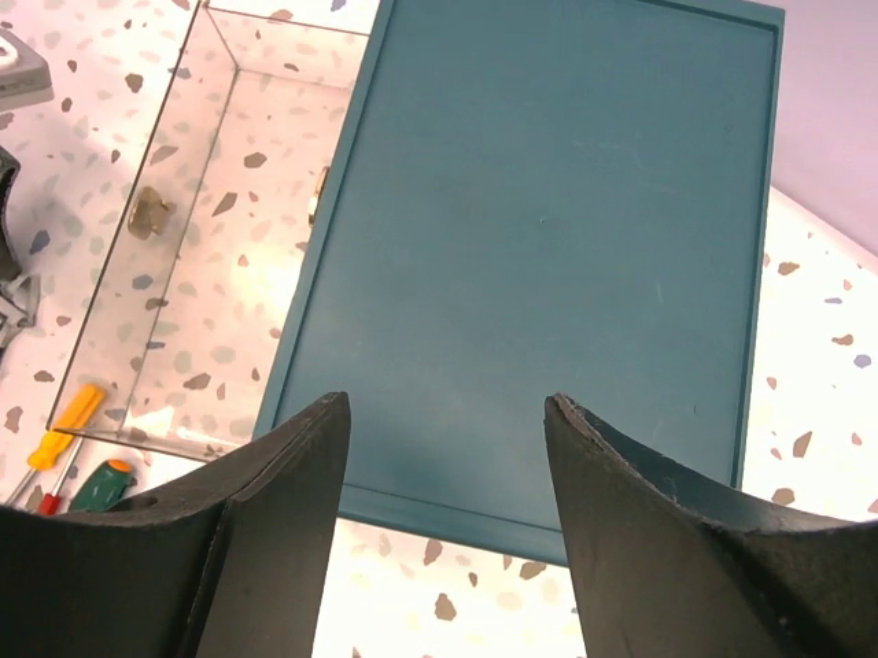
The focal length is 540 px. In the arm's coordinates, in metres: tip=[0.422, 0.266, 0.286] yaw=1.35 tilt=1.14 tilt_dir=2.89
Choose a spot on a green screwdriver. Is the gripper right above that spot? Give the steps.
Green screwdriver: pixel (104, 487)
Where the gripper would land: (435, 435)
Error right in the image ≈ -0.227 m
Error up in the image ≈ -0.026 m
Image right, in the arm's axes = (cos(yaw), sin(yaw)) = (cos(1.35), sin(1.35)) = (0.219, 0.976)
Image up, in the arm's axes = (-sin(yaw), cos(yaw)) = (-0.976, 0.219)
Move = error right * image right + error up * image up = -0.227 * (0.219, 0.976) + (-0.026) * (-0.976, 0.219) = (-0.024, -0.227) m
Target = tip + move = (0.422, 0.266) + (-0.024, -0.227) = (0.398, 0.039) m
Length of the move = sqrt((-0.024)^2 + (-0.227)^2) = 0.228 m
Lined up (within 0.02 m)? 0.228 >= 0.02, so no
